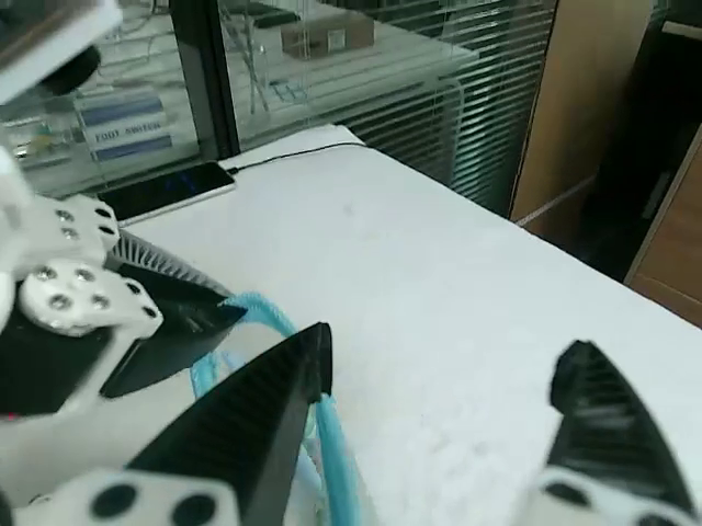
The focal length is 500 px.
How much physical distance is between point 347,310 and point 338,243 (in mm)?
121

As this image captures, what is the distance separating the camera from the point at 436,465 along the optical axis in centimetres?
39.3

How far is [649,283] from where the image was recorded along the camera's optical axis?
114.7 cm

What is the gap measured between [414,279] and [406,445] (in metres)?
0.209

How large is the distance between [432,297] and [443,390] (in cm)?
12.3

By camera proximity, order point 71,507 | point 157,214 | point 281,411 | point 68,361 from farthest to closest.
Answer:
point 157,214
point 68,361
point 281,411
point 71,507

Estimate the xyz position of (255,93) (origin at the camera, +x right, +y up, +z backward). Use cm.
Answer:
(-14.3, 25.6, -77.8)

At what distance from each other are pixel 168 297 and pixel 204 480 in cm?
15.5

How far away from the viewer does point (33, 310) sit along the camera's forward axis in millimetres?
152

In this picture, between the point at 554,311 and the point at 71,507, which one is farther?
the point at 554,311

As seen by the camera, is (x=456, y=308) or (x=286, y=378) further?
(x=456, y=308)

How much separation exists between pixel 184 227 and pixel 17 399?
0.518 metres

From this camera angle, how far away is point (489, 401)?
43.9cm

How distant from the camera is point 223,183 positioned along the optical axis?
0.704 metres

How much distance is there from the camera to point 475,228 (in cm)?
64.3

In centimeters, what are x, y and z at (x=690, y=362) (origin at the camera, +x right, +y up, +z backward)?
(32.3, -9.9, -46.6)

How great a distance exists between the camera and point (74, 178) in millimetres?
685

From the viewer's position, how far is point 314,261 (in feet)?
1.973

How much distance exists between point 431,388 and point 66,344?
13.74 inches

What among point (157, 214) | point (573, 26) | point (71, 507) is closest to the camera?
point (71, 507)

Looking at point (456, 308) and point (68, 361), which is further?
point (456, 308)

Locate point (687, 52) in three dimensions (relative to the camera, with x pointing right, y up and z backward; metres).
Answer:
(0.912, 0.549, -1.320)

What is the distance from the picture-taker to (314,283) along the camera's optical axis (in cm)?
57.0
